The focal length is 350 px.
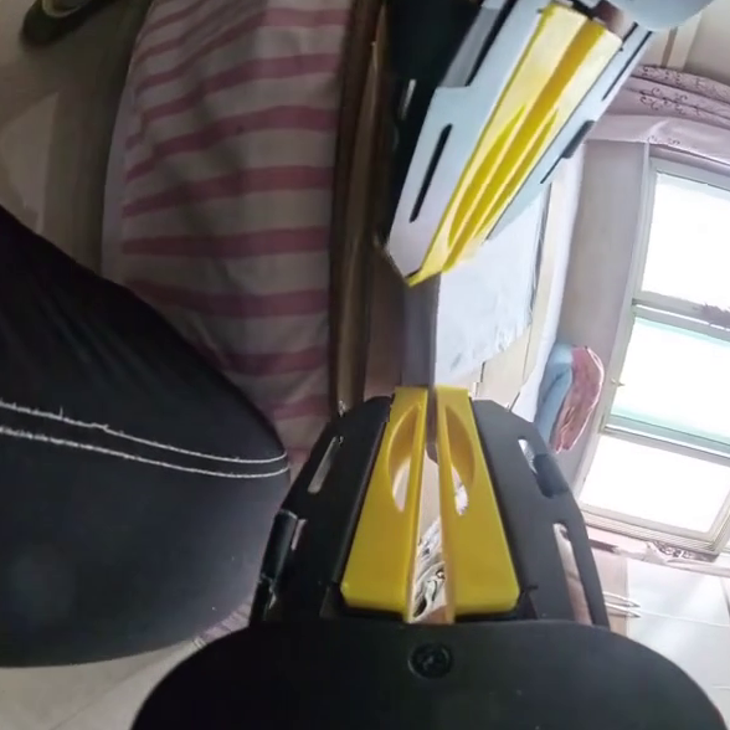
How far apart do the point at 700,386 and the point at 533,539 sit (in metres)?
3.383

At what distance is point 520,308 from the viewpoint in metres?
0.690

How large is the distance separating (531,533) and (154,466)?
4.91 inches

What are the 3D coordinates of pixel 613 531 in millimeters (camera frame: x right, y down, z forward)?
(2336, 1593, 2529)

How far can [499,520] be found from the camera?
66mm

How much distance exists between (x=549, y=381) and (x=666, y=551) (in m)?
2.283

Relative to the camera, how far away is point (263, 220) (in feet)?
0.663

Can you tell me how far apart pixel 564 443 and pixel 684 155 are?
2356 millimetres

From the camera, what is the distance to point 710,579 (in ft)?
5.387

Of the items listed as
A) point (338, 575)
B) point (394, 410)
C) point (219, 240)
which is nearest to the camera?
point (338, 575)

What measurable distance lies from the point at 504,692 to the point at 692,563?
385.9 cm

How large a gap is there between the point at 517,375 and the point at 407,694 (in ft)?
3.045

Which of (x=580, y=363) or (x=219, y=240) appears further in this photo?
(x=580, y=363)

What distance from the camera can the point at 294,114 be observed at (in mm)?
182

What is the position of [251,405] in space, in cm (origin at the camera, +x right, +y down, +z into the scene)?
(-7.2, 2.4, 21.6)

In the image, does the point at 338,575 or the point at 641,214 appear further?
the point at 641,214

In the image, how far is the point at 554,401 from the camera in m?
1.966

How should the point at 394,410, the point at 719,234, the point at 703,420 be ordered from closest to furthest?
the point at 394,410, the point at 719,234, the point at 703,420

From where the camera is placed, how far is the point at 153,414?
0.124 meters

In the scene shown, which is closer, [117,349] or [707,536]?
[117,349]

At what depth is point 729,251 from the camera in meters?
1.684

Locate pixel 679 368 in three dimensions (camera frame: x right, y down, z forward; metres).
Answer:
(2.552, -0.021, 2.108)

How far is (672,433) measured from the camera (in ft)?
7.376
